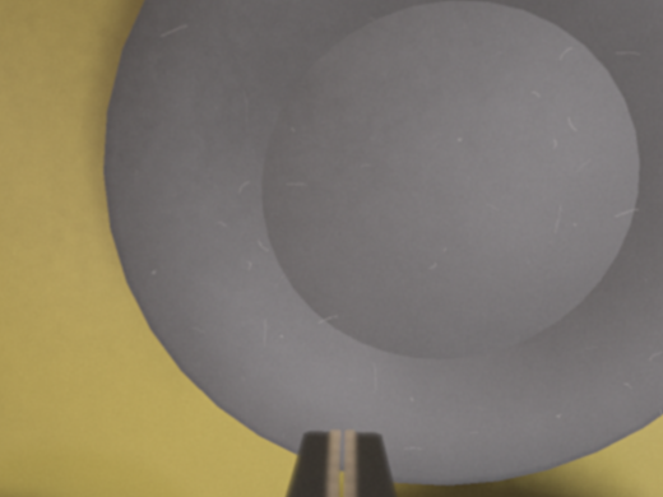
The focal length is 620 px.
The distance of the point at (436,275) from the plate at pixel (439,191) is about 28 millimeters.
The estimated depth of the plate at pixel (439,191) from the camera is 188 millimeters.
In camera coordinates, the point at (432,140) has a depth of 182 millimeters.
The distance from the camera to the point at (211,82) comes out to 171 millimeters.
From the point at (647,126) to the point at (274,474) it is 179 millimeters.
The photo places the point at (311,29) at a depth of 169 millimeters.
